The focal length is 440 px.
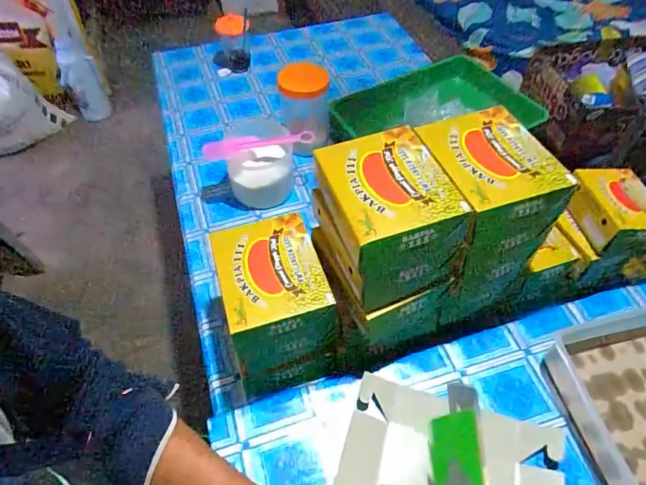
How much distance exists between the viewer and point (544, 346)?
0.606 metres

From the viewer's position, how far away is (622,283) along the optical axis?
25.95 inches

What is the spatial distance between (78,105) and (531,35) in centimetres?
198.2

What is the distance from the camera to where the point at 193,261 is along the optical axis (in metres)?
0.761

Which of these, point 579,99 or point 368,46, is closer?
point 368,46

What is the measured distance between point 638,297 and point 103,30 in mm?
2212

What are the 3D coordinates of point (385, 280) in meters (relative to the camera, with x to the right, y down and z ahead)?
(0.069, 0.042, 0.487)

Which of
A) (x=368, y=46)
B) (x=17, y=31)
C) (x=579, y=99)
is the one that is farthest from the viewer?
(x=17, y=31)

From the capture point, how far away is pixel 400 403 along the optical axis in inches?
22.36

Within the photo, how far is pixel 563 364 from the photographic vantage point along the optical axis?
583mm

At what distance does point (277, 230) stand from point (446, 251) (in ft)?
0.726

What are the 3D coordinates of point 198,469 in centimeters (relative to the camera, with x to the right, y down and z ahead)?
(-8.5, 15.5, 30.2)

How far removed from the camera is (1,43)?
6.020 ft

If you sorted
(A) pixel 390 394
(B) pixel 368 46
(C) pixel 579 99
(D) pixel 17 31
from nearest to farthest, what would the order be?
1. (A) pixel 390 394
2. (B) pixel 368 46
3. (C) pixel 579 99
4. (D) pixel 17 31

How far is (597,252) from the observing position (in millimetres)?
602

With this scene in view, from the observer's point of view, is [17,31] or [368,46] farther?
[17,31]

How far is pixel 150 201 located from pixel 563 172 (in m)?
1.767

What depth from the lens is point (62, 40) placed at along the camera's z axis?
188.3cm

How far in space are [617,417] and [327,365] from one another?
1.215ft

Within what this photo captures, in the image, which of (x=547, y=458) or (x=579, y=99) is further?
(x=579, y=99)

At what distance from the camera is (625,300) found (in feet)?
2.173

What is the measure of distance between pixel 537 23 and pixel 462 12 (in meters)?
0.384

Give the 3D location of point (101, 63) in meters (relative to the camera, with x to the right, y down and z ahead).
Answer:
(-0.984, -0.795, 1.957)
